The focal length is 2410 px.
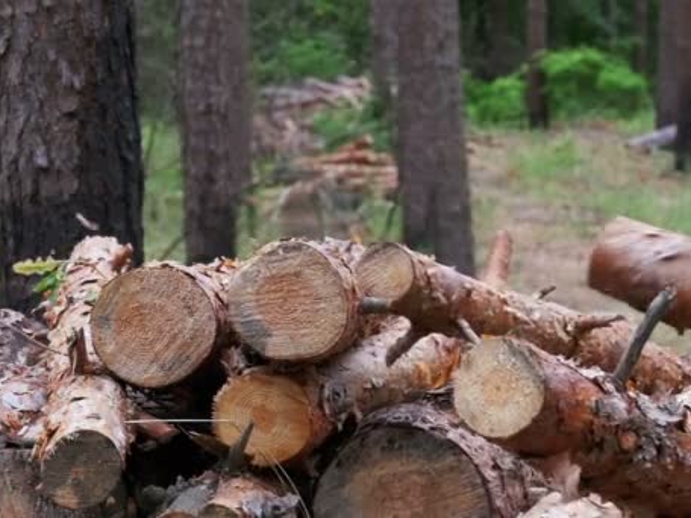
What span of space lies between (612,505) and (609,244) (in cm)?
446

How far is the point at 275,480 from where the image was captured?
706 centimetres

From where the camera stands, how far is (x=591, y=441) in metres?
6.77

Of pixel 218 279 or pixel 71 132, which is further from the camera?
pixel 71 132

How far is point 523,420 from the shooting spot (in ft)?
21.2

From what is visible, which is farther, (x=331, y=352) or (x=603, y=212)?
(x=603, y=212)

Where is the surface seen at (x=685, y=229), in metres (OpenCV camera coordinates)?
(3.61, -0.31, 25.63)

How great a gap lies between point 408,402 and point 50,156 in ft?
16.6

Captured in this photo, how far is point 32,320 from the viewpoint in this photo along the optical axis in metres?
10.4

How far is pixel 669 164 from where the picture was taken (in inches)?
1469

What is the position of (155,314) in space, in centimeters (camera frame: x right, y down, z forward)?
(-56, 16, 713)

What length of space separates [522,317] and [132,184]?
12.7ft

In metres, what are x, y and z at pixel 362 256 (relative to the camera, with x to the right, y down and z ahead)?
(0.06, -0.01, 8.06)

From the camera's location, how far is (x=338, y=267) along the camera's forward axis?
6993 millimetres

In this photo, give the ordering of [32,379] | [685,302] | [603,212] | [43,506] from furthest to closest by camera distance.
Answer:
[603,212], [685,302], [32,379], [43,506]

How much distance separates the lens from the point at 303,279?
6974mm

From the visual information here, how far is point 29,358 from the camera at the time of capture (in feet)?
31.6

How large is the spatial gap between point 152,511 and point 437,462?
841mm

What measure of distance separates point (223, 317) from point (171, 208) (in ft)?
70.8

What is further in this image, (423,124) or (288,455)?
(423,124)

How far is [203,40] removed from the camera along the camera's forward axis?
19295 mm

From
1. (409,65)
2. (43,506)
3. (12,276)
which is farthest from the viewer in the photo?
(409,65)

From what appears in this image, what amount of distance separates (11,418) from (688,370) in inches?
144
